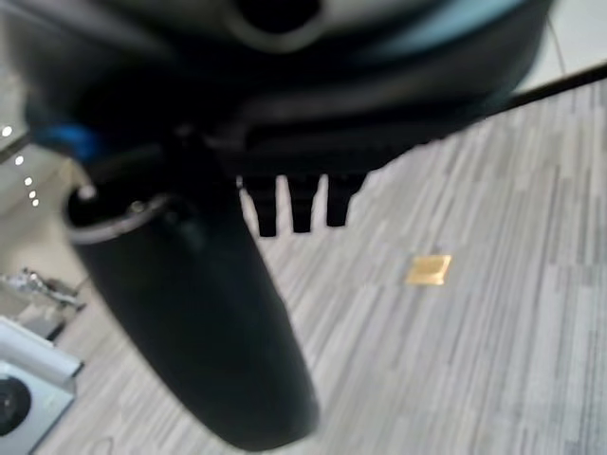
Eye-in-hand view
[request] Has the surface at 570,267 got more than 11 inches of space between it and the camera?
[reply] Yes.
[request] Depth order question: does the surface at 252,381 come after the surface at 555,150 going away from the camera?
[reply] No.
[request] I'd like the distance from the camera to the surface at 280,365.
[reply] 3.7 inches.
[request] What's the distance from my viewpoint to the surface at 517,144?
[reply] 38.4 inches.
